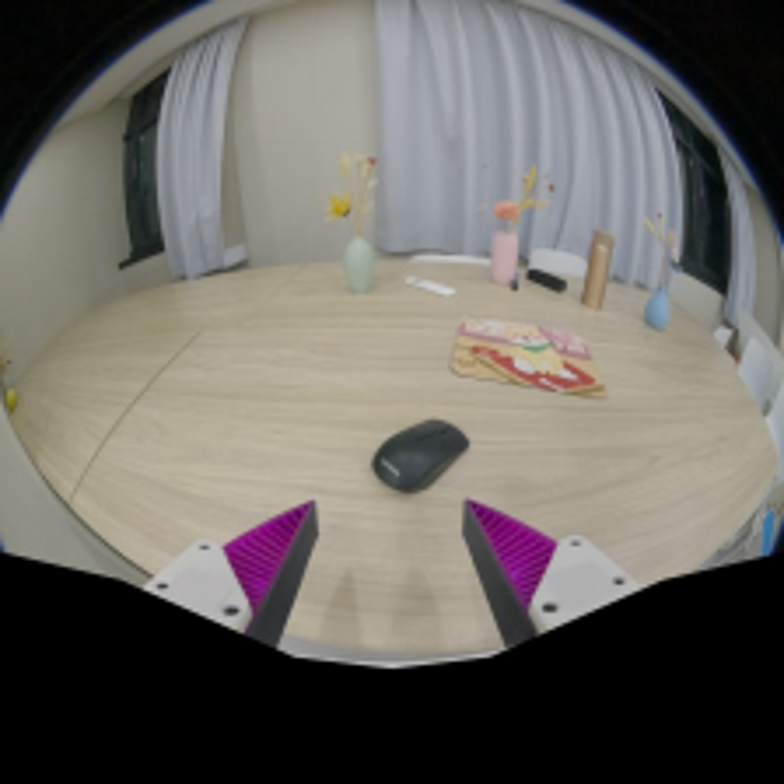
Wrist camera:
(1) Ignore everything else; how wide is the dark computer mouse?
Solution: 5.5 cm
(2) Range to the dark computer mouse?
Solution: 28.5 cm
